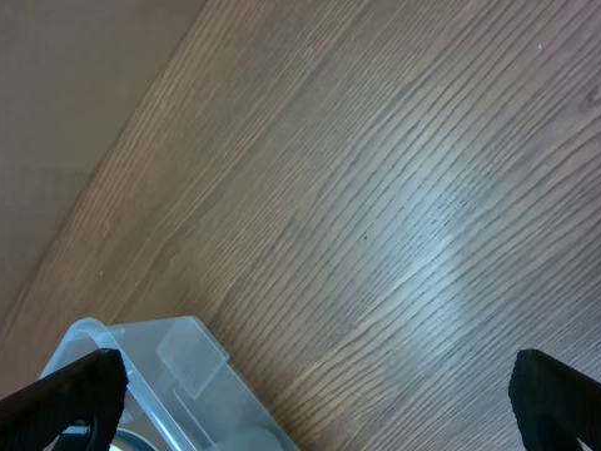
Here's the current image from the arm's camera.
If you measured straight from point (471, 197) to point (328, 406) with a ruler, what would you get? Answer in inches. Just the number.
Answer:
9.4
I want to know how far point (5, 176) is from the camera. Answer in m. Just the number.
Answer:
0.466
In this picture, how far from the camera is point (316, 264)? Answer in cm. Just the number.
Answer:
40.2
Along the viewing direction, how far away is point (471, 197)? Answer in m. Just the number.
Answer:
0.340
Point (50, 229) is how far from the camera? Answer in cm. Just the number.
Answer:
56.8
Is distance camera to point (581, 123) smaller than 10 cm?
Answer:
No
